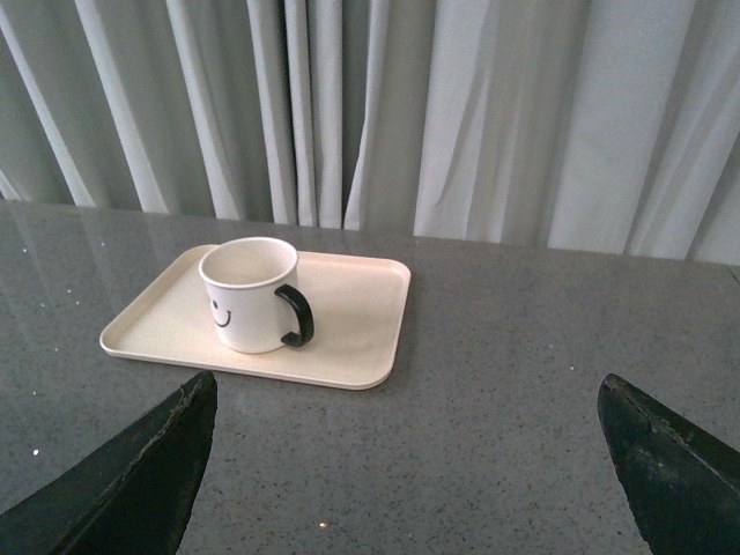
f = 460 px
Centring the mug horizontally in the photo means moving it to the right.
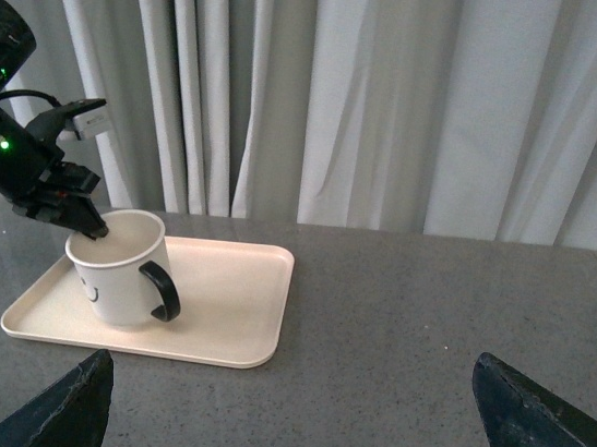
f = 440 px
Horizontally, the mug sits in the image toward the left.
